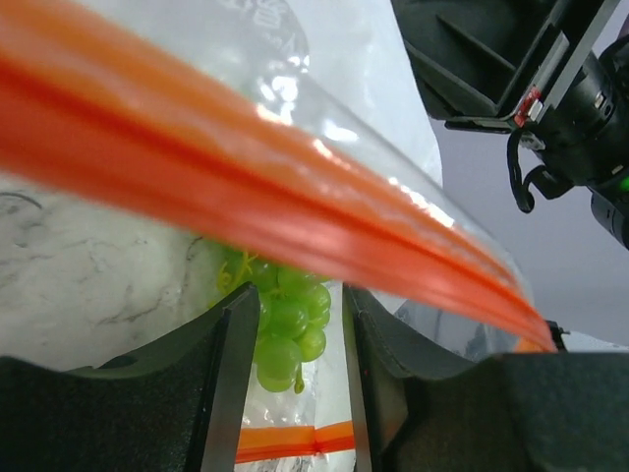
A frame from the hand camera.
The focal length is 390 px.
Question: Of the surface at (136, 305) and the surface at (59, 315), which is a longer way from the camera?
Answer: The surface at (136, 305)

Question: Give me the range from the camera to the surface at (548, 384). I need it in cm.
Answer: 3.2 cm

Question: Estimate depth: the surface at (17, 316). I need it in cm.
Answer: 10.2 cm

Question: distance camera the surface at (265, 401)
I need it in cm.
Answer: 19.3 cm

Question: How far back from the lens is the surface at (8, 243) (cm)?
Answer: 10.4 cm

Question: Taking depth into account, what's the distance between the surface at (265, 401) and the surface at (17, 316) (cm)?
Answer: 12.2 cm

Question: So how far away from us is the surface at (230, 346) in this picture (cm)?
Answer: 9.7 cm

